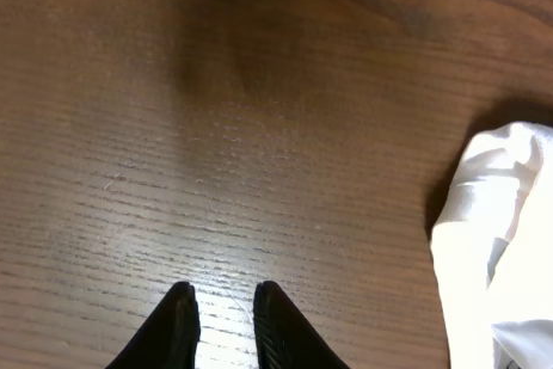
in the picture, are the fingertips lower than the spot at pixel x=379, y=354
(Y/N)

N.

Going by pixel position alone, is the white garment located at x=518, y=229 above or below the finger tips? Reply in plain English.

The white garment located at x=518, y=229 appears above the finger tips in the camera image.

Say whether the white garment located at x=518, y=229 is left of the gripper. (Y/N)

N

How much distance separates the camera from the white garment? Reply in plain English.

In camera coordinates, the white garment has a depth of 15.0 cm.

